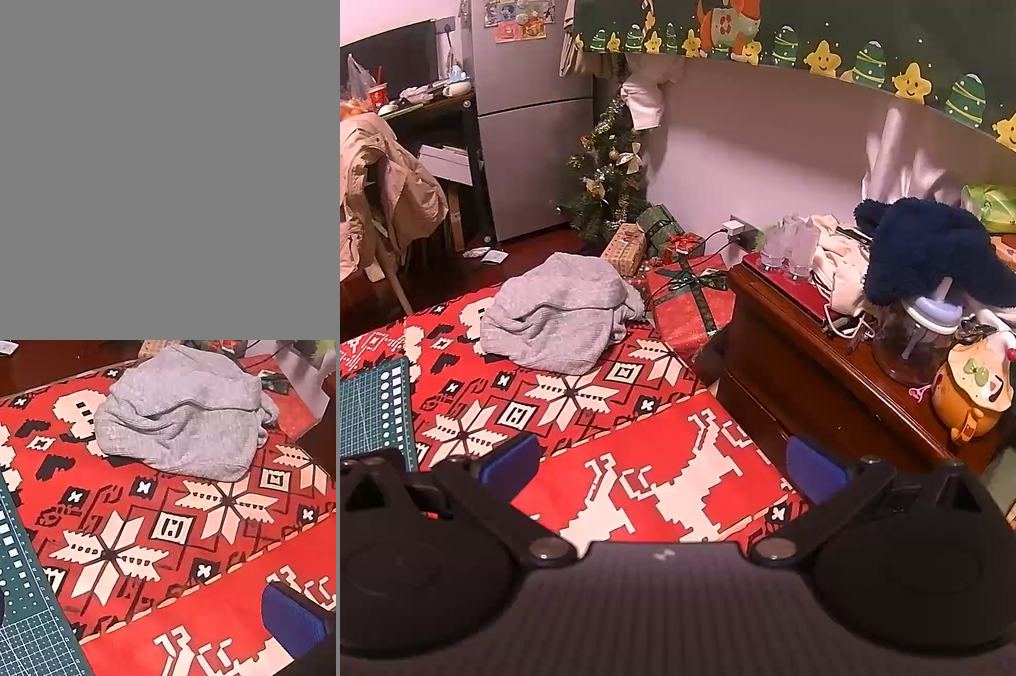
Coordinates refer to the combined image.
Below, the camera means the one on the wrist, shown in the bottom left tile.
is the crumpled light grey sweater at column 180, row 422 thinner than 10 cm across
no
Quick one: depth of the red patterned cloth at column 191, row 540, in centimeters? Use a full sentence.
The red patterned cloth at column 191, row 540 sits 37.2 cm from the camera.
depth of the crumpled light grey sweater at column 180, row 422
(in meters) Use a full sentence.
From the lens, the crumpled light grey sweater at column 180, row 422 is about 0.421 m away.
